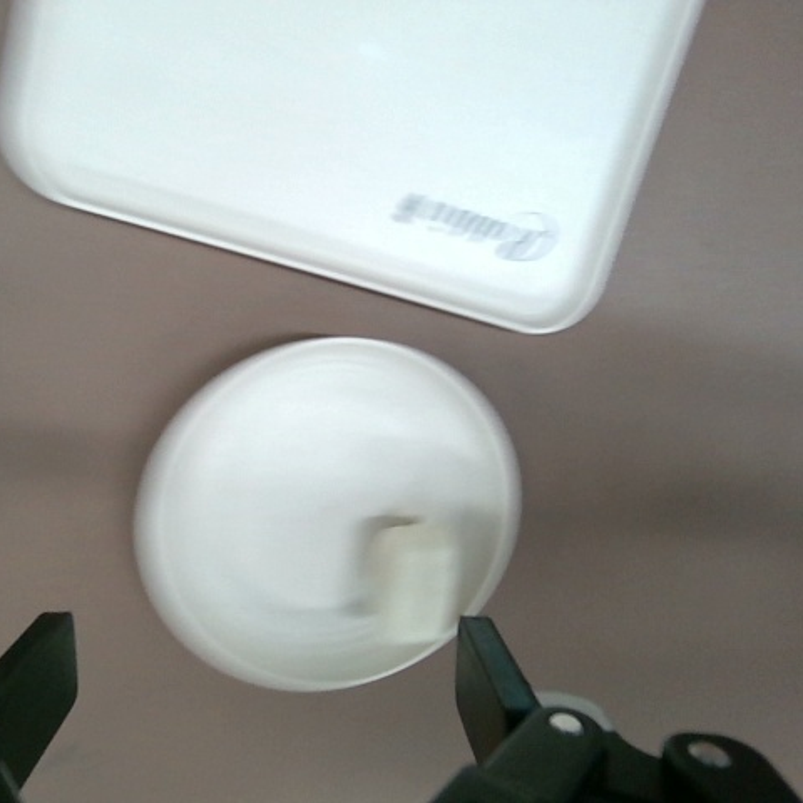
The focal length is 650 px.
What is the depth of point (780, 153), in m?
0.361
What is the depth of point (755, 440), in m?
0.402
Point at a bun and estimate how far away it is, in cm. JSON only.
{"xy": [419, 577], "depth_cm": 35.4}
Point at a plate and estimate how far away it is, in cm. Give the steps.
Location: (268, 502)
Edges: (136, 515), (519, 515)
Span in the image = 519 - 136 = 383 px
Physical span ≈ 21.7 cm
Distance = focal length × physical span / span in the image = 650 × 21.7 / 383 = 36.8 cm
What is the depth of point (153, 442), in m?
0.339
